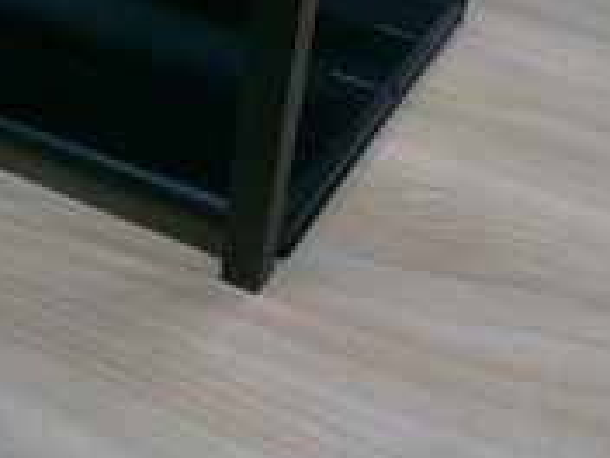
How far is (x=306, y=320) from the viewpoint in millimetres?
237

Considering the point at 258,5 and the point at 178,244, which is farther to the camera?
the point at 178,244

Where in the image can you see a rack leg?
(279,81)

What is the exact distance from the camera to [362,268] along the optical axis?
26.1 centimetres

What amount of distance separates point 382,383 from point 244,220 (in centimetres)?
6.4

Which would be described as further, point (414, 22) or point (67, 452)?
point (414, 22)

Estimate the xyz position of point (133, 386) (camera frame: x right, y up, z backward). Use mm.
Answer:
(-48, -44, -205)

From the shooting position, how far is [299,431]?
202mm

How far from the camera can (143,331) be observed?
22.2 cm

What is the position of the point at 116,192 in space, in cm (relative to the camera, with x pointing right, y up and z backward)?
(-6.6, 1.3, -26.5)

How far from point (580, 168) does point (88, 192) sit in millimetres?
210

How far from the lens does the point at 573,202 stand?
0.32 m

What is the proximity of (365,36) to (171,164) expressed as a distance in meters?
0.15

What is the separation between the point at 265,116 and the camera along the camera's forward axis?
21.1 cm

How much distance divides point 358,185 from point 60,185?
11.3 centimetres

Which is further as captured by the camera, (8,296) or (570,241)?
(570,241)

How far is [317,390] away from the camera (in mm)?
215

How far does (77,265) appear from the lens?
9.41 inches
